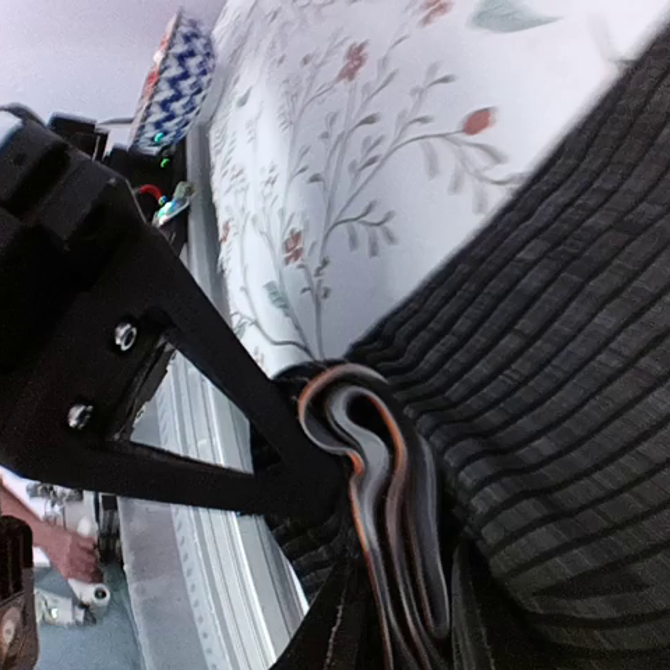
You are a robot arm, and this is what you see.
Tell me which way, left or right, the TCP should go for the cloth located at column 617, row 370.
right
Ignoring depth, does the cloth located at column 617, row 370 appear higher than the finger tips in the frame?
yes
